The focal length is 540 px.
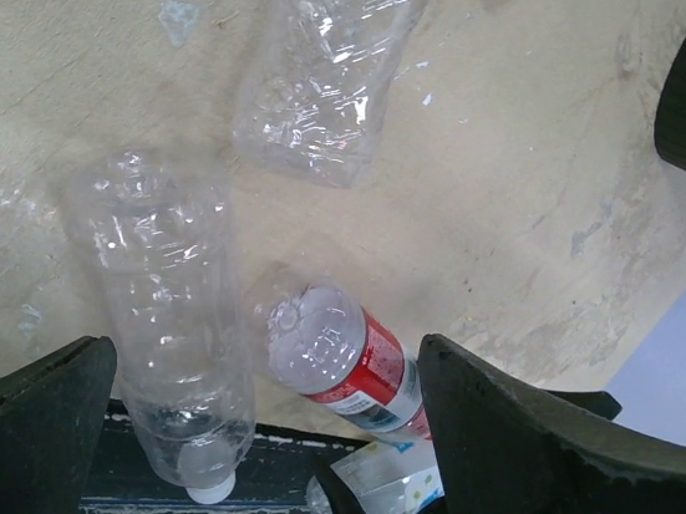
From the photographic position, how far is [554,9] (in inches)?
13.12

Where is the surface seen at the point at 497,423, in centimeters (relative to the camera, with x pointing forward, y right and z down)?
(9.6, 2.7, 2.9)

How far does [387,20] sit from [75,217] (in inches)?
5.88

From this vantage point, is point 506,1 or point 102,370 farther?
point 506,1

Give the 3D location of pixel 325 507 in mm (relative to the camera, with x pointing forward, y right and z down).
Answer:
(408, -14, 191)

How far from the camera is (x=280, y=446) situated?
1.272ft

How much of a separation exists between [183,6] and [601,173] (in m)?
0.386

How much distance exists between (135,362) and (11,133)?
13.4cm

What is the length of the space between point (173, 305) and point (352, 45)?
0.515 feet

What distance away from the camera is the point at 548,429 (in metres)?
0.084

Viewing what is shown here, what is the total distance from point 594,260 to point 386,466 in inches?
11.54

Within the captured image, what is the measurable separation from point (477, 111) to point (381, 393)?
7.10 inches

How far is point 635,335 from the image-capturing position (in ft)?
2.435

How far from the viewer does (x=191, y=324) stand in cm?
28.5

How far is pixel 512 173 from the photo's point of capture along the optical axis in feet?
1.293

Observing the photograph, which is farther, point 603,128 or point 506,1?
point 603,128

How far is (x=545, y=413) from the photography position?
92mm

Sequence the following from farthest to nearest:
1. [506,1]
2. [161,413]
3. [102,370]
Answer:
1. [506,1]
2. [161,413]
3. [102,370]

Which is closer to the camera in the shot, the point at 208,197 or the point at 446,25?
the point at 208,197

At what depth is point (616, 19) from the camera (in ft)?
1.230

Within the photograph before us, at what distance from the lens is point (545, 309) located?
53.9 cm

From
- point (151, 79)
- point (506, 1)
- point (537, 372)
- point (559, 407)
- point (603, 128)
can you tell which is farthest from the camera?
point (537, 372)

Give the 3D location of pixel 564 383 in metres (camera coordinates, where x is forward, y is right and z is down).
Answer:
(0.678, 0.267, 0.154)
